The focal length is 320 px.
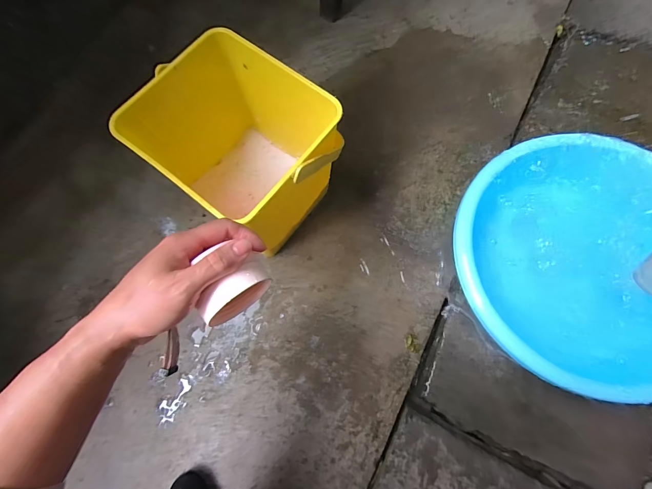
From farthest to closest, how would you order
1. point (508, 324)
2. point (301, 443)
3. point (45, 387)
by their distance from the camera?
point (301, 443), point (508, 324), point (45, 387)

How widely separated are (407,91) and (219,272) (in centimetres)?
64.8

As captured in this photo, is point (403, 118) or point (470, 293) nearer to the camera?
point (470, 293)

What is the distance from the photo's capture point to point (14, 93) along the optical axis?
64.8cm

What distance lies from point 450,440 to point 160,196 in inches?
26.41

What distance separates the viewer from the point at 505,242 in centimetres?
46.5

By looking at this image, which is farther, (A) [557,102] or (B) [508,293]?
(A) [557,102]

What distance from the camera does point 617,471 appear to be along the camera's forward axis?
1.642ft

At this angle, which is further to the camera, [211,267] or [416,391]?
[416,391]

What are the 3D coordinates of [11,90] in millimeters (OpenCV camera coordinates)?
(-626, -305, 638)

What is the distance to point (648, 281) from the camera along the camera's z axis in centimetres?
42.7

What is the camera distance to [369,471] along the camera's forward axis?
0.509 meters

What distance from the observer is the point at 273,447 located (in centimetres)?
51.2

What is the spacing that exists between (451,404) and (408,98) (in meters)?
0.614

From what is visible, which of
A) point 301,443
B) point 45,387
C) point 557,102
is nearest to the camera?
point 45,387

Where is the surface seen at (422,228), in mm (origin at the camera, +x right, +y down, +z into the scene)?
(188, -32, 627)

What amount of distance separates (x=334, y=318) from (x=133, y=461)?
384 millimetres

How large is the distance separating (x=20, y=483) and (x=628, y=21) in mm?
1227

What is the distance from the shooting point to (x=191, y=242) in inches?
10.13

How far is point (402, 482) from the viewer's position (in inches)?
19.57

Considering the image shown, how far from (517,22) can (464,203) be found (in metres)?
0.587

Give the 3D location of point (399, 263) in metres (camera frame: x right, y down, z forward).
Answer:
(0.138, 0.036, 0.606)

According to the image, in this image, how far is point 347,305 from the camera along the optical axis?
581mm
